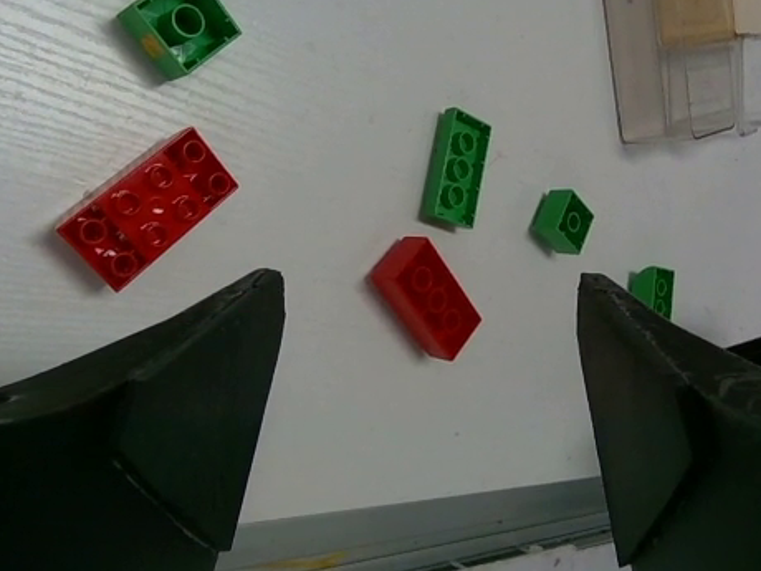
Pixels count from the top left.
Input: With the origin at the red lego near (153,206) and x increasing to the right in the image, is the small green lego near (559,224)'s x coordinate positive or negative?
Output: positive
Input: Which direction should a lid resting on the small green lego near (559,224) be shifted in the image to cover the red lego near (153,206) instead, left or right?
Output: left
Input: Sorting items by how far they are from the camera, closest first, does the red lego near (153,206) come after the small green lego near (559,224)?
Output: no
